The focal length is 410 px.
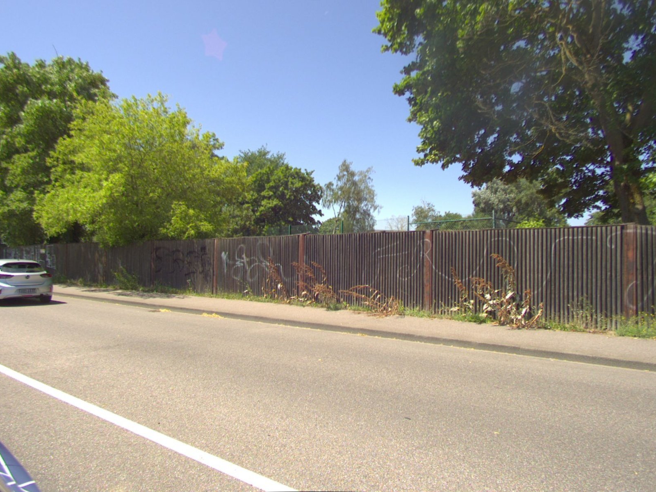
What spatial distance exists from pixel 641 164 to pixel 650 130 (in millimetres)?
1234

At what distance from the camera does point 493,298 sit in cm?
919

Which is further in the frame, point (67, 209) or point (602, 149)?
point (602, 149)

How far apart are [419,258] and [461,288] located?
1.23 metres

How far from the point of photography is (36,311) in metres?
11.7

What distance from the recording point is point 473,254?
31.4 feet

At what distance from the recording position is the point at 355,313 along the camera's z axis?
33.5 feet

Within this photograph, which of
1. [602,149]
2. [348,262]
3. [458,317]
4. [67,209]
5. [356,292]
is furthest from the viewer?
[602,149]

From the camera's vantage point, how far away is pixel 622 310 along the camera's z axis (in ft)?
26.2

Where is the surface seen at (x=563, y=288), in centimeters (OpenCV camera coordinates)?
(486, 85, 859)

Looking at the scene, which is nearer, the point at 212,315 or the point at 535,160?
the point at 212,315

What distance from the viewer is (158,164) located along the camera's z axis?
16.7 metres

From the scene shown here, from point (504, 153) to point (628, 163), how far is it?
14.0ft

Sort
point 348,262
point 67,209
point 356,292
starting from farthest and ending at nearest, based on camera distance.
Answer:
point 67,209, point 348,262, point 356,292

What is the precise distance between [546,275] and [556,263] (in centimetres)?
31

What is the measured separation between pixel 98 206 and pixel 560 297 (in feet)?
46.1

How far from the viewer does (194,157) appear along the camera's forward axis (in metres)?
18.3

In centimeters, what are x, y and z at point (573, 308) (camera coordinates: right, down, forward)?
(497, 123, 842)

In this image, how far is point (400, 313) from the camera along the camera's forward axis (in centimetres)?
1009

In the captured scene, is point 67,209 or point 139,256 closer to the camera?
point 67,209

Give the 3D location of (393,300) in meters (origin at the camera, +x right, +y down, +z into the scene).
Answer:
(1.54, 1.25, 9.67)

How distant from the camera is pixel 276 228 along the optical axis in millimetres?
62812

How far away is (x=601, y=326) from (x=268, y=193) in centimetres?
5866
